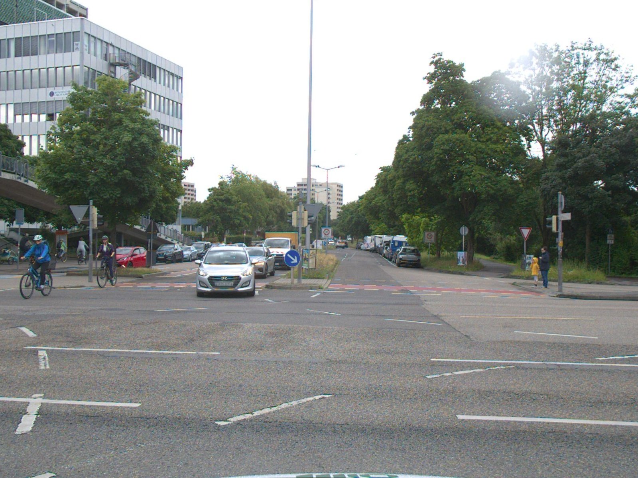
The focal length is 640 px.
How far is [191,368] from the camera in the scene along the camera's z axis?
7422 mm

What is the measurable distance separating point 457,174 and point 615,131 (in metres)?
9.80

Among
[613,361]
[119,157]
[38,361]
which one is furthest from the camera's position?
[119,157]

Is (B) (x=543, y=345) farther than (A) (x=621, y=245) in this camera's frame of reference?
No

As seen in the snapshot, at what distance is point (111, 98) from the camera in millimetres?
30301

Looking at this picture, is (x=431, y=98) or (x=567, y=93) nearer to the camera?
(x=567, y=93)

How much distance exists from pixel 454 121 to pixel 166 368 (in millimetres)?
39206

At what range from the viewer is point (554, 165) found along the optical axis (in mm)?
39713

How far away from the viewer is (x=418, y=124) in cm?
4518

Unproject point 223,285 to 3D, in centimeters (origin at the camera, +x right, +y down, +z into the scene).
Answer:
(-285, 133, 1921)

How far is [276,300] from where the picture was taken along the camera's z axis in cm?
1767

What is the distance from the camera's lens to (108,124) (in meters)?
30.6

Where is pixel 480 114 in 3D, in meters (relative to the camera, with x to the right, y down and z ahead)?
(11.04, -8.14, 44.12)

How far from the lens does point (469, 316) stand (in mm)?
13554

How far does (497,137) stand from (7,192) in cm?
3152

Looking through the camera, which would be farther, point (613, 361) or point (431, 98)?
point (431, 98)

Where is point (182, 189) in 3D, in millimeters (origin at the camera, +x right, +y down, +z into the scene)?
(-7115, -2452, 33590)

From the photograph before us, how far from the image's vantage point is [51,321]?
1189 centimetres

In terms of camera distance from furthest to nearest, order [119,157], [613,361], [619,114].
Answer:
[619,114] > [119,157] > [613,361]

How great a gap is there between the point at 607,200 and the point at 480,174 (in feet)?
26.6

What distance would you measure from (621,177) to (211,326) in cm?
3312

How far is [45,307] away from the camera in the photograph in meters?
15.0

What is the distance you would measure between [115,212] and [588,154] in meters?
26.3
